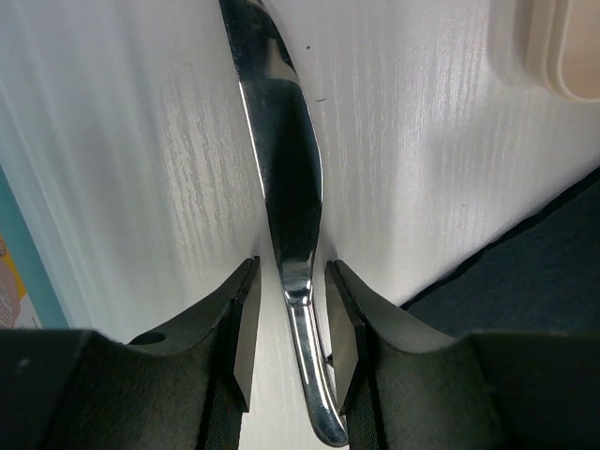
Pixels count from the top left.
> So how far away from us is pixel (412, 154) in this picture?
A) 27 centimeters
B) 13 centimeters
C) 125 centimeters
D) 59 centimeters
B
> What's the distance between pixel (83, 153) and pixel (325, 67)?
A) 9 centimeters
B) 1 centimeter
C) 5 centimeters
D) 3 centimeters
A
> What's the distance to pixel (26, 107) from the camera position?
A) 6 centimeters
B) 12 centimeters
B
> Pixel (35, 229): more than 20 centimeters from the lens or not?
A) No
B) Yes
A
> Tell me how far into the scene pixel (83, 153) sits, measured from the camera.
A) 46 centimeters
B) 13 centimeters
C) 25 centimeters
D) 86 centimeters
B
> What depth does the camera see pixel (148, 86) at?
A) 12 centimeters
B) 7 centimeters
A
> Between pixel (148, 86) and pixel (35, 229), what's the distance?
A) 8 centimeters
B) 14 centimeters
A
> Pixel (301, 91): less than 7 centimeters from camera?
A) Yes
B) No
B
